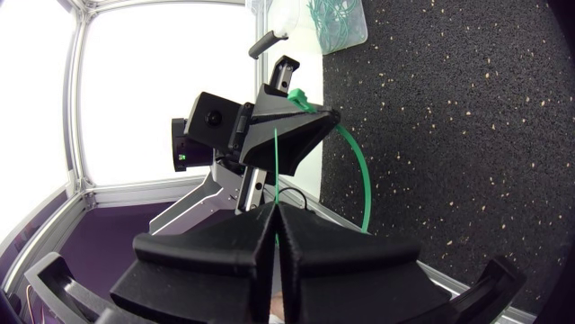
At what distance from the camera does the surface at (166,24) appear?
56.7 centimeters

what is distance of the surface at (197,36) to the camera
63.2 centimeters

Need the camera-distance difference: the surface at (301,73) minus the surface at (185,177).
-17.1 centimeters

